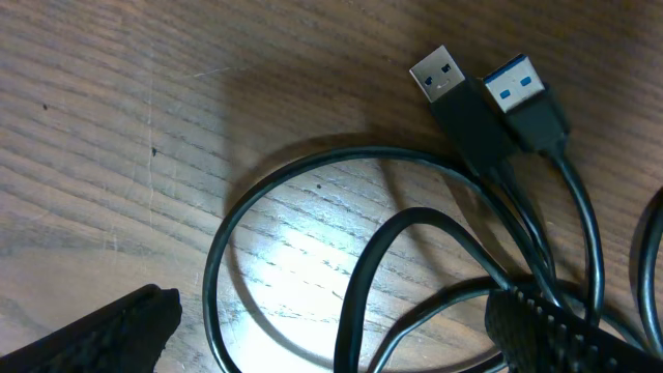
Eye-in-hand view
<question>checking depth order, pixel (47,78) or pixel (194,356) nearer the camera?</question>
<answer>Pixel (47,78).</answer>
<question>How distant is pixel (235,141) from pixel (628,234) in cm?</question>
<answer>Approximately 14.2 centimeters.</answer>
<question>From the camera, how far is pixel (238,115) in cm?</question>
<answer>Approximately 11.1 centimeters.</answer>
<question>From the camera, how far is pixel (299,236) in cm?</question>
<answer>Approximately 12.4 centimeters.</answer>
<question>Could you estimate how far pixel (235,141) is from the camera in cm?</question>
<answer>Approximately 11.4 centimeters.</answer>
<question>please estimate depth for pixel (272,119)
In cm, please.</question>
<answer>Approximately 11.1 centimeters.</answer>
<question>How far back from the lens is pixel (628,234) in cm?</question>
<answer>Approximately 11.9 centimeters.</answer>
